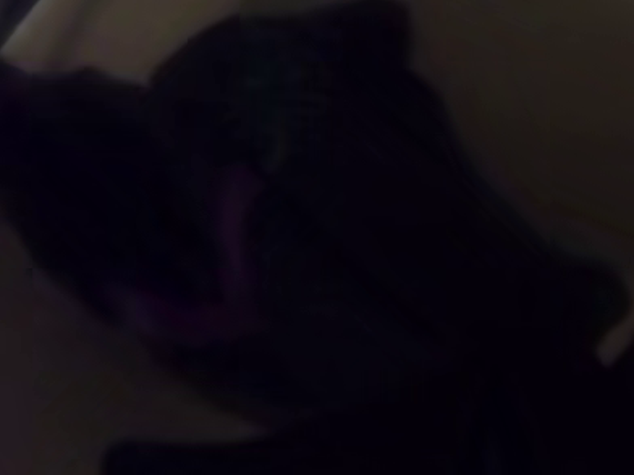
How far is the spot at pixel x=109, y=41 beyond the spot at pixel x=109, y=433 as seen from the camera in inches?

around 7.4 inches

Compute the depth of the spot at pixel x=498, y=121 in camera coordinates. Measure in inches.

around 13.3 inches

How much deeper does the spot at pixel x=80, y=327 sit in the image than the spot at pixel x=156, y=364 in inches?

around 3.0 inches

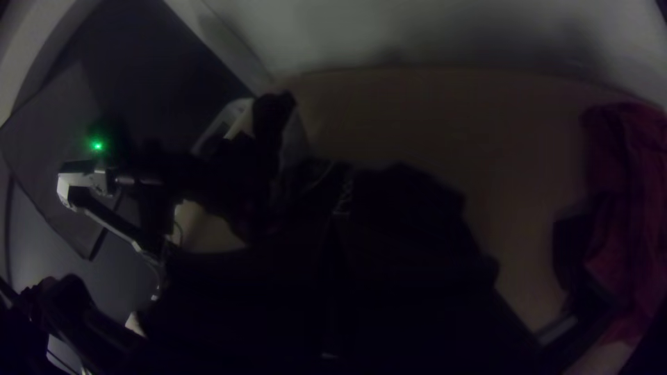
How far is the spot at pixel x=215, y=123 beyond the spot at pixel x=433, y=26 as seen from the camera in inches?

around 26.3 inches

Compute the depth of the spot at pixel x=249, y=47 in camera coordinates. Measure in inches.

around 39.6 inches

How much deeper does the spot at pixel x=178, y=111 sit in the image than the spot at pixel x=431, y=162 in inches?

around 35.8 inches

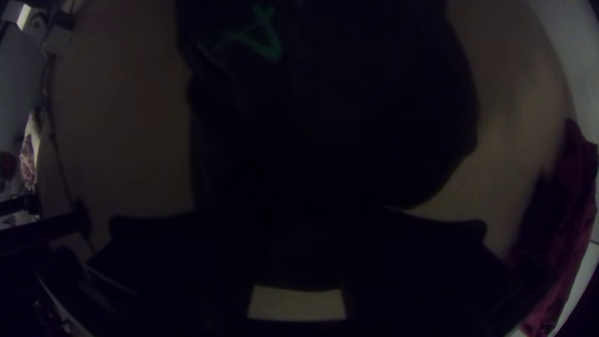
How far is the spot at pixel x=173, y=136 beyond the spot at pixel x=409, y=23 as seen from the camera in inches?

around 1.7 inches

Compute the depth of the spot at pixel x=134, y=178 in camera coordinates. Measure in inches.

around 6.1 inches

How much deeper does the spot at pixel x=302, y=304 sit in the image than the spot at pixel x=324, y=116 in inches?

around 1.4 inches

